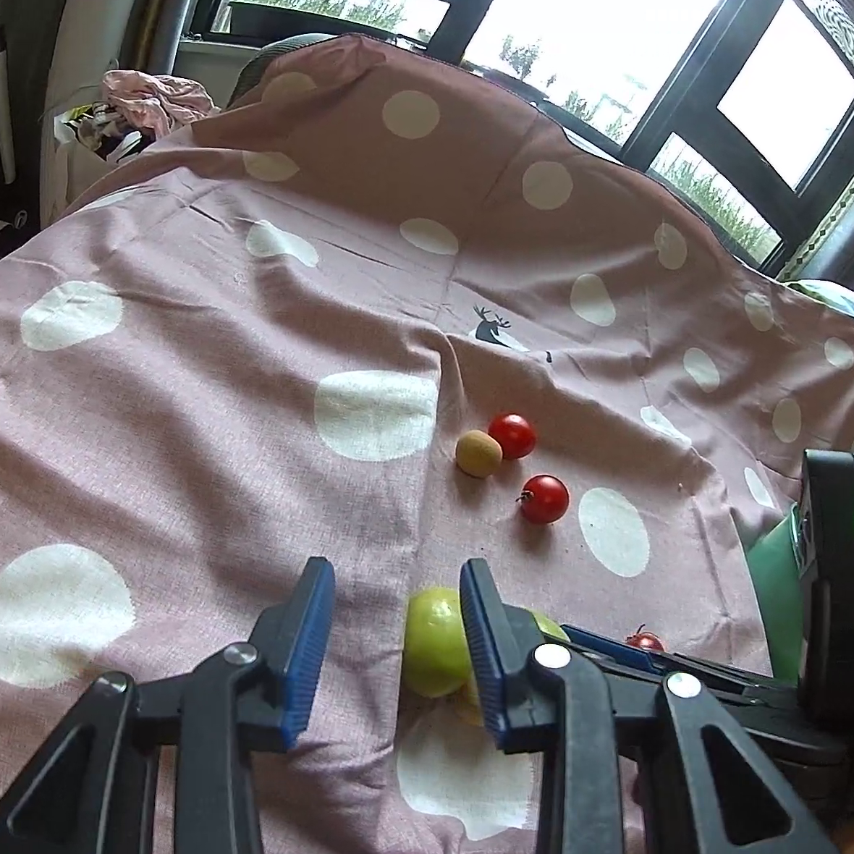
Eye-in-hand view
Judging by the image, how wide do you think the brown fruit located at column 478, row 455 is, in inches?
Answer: About 1.1 inches.
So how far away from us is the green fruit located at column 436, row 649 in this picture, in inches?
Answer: About 5.9 inches.
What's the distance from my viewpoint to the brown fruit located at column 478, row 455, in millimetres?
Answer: About 243 millimetres.
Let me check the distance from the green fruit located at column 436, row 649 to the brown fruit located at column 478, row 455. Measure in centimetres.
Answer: About 12.1 centimetres.
